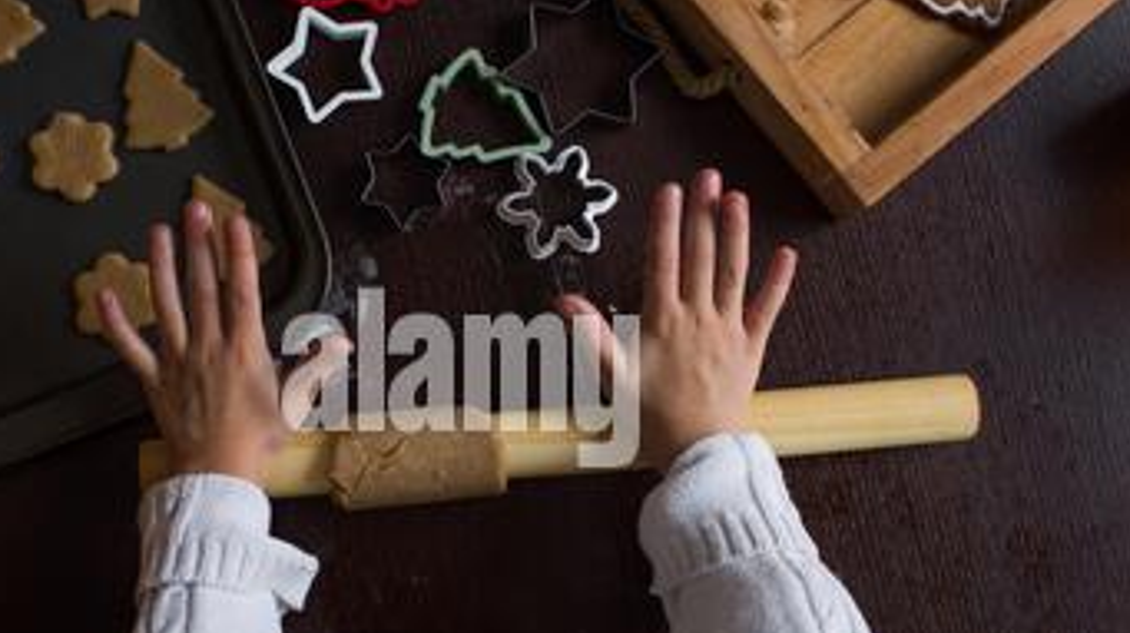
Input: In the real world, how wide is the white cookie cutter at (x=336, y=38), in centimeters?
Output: 5.3 cm
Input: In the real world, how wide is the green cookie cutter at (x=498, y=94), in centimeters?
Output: 4.6 cm
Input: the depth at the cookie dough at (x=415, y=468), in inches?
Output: 38.6 in
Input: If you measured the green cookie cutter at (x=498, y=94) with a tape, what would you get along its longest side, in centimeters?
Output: 6.7 cm
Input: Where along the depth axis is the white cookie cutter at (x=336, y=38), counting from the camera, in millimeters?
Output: 1020 mm
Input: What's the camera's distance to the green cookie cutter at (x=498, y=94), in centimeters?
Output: 102.2 cm
